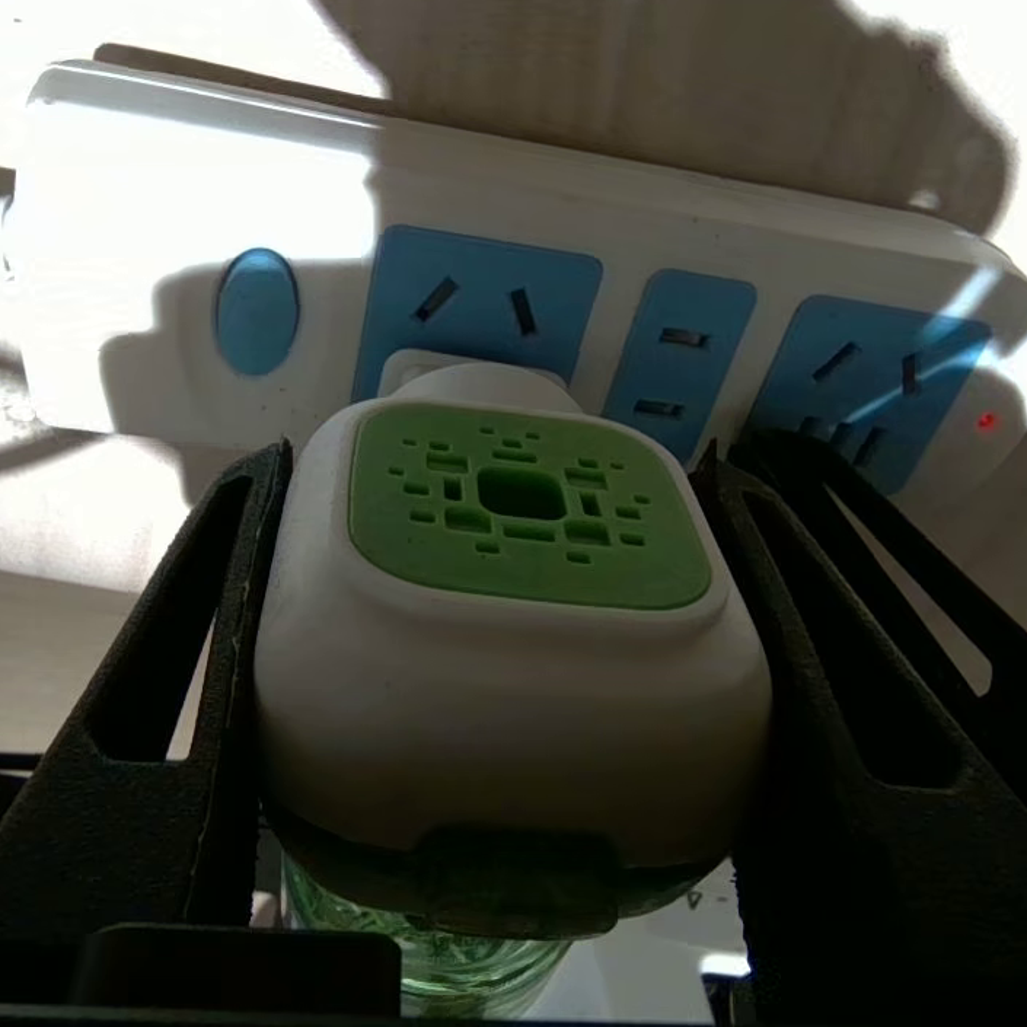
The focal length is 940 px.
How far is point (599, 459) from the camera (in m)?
0.095
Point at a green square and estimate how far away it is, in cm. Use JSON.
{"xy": [514, 504], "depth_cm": 9.2}
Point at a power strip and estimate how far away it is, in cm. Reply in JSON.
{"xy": [268, 238], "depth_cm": 14.3}
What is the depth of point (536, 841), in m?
0.078
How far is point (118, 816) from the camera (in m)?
0.069
